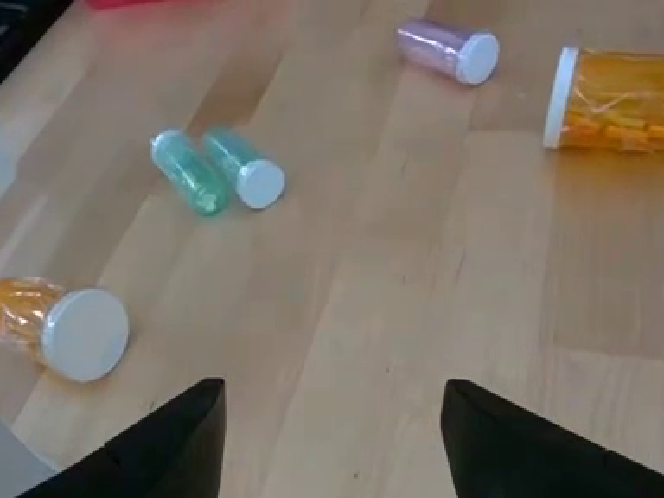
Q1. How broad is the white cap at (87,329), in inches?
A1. roughly 1.6 in

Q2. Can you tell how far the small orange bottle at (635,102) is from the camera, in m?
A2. roughly 0.251 m

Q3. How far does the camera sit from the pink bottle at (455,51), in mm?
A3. roughly 327 mm

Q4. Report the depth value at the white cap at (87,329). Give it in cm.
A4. roughly 27.0 cm

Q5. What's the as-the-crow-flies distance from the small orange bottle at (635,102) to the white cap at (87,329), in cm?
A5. roughly 27.5 cm

